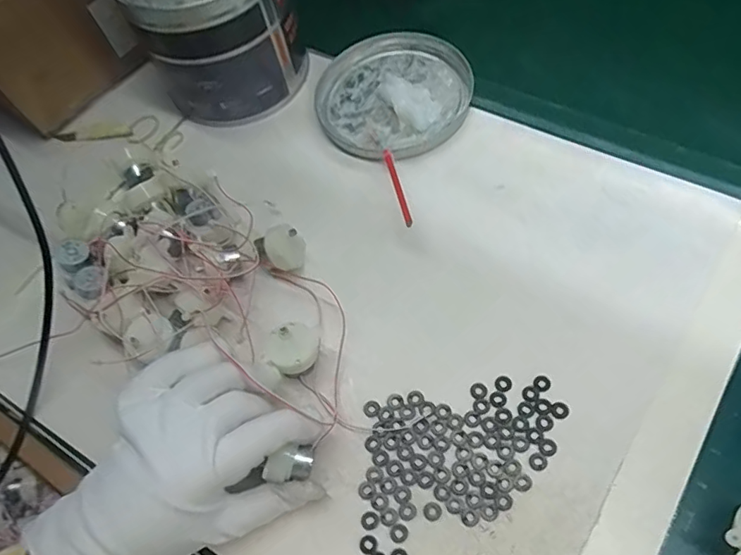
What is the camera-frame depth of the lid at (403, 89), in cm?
44.4
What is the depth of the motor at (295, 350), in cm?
34.0
